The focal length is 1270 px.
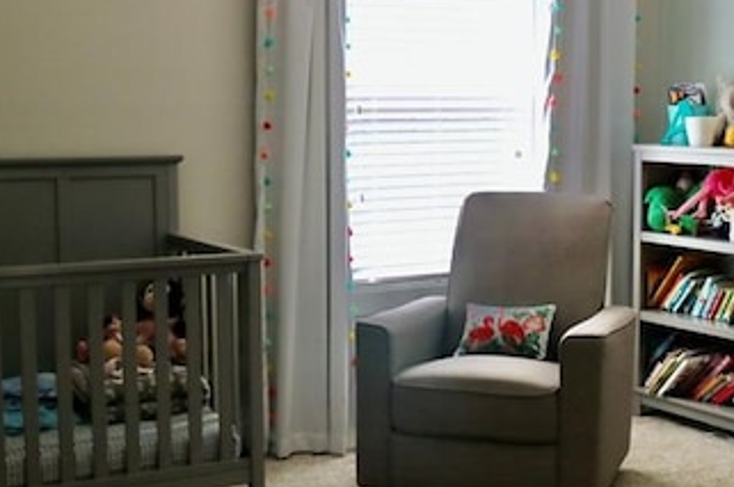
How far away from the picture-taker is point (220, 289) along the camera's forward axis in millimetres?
3609

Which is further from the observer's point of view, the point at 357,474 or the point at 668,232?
the point at 668,232

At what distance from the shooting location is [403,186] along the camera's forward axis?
15.6ft

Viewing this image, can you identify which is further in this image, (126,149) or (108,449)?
(126,149)

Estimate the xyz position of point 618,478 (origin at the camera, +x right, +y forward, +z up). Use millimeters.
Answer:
(815, 4089, -763)

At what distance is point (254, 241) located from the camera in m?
4.41

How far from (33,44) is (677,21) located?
8.42 ft

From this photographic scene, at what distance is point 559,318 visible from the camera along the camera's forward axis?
4.19 meters

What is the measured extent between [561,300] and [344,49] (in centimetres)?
115

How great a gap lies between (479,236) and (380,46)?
0.82m

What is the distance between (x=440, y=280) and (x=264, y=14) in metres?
1.23

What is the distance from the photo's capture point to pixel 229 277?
11.8 ft

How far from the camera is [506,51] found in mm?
4935

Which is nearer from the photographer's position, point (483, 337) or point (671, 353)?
point (483, 337)

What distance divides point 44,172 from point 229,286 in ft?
2.78

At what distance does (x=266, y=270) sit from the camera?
441 centimetres

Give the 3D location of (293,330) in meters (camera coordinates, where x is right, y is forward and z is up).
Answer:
(-0.25, 4.43, -0.30)

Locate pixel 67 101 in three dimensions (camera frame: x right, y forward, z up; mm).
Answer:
(-961, 4136, 455)

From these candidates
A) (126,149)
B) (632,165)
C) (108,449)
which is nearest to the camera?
(108,449)

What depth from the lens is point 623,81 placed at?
504cm

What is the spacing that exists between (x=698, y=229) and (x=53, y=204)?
231 cm

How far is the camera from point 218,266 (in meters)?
3.57

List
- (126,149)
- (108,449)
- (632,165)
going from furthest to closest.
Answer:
(632,165), (126,149), (108,449)
